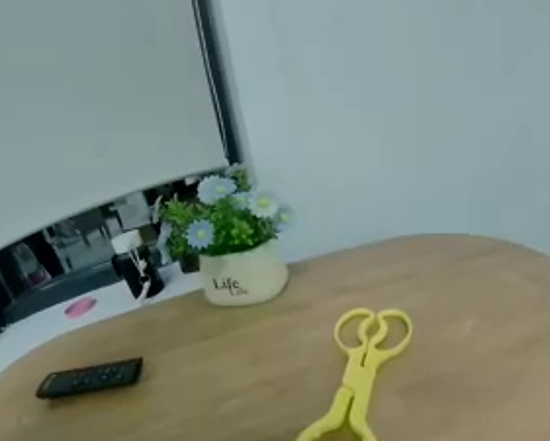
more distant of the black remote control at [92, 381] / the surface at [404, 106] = the surface at [404, 106]
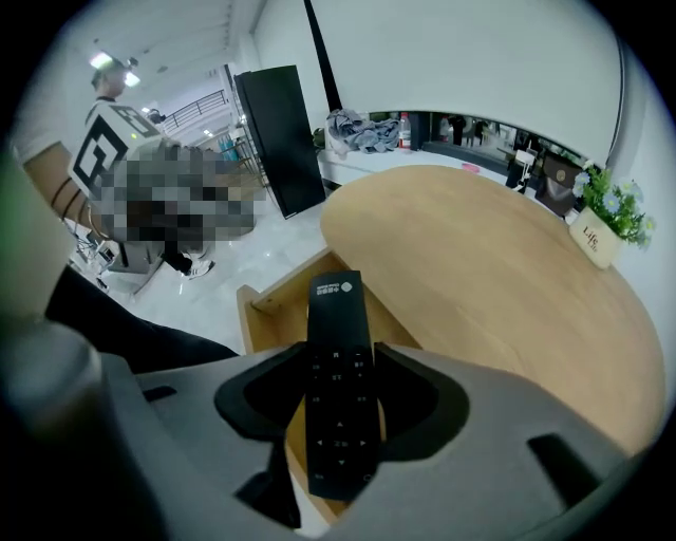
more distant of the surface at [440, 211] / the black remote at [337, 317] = the surface at [440, 211]
